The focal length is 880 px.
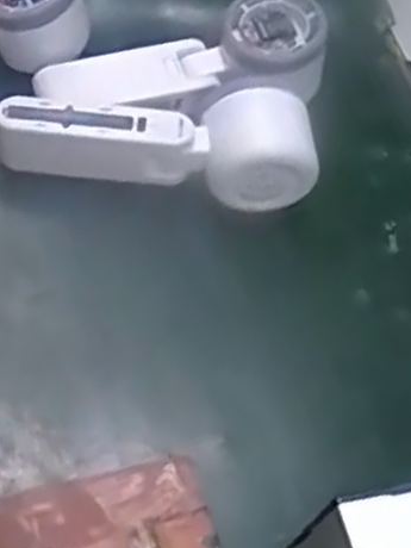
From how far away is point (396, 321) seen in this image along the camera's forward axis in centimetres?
46.3

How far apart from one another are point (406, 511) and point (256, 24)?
271mm

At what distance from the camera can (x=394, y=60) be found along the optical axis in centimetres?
55.1

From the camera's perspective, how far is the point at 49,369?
41.3cm

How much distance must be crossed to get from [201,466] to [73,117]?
0.598 feet

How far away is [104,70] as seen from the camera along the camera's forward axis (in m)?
0.483

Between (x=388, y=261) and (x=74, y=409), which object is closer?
(x=74, y=409)

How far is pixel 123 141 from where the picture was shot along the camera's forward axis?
1.445 feet

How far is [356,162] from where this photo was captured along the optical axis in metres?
0.509

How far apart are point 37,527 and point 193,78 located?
0.259 metres

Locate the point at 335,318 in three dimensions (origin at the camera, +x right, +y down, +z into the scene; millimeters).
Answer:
(65, 22, 456)

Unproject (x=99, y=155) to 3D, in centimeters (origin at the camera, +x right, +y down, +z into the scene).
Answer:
(-5.5, -6.1, 44.8)

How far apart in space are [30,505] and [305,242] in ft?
0.672

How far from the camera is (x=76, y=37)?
47.8cm

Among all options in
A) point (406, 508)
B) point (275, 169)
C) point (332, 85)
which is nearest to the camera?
point (406, 508)

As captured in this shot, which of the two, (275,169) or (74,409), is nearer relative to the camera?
(74,409)

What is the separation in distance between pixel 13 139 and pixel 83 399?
138 mm

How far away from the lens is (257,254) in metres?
0.460

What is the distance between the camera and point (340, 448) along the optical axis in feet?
1.390

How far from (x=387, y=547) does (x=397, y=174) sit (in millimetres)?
243

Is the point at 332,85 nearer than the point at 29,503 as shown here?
No

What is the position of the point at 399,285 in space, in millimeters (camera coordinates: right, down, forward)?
(101, 5, 474)

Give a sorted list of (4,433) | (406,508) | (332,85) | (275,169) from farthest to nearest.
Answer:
1. (332,85)
2. (275,169)
3. (4,433)
4. (406,508)
